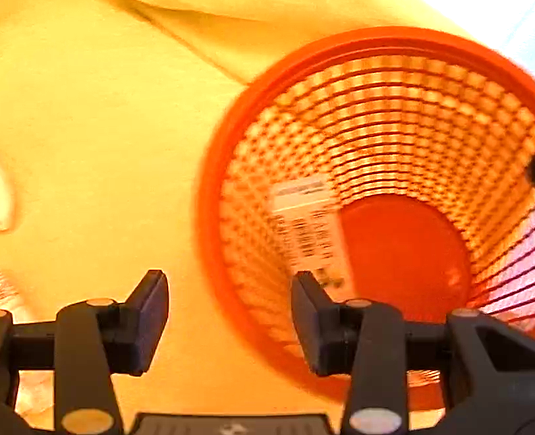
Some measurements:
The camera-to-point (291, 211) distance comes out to 29.0 centimetres.
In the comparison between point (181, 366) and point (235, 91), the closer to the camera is point (181, 366).
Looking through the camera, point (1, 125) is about 35.4 centimetres away.
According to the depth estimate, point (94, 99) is 40.8 centimetres from the camera.
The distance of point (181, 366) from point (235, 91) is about 27.7 centimetres.
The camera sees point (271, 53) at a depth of 45.5 centimetres.
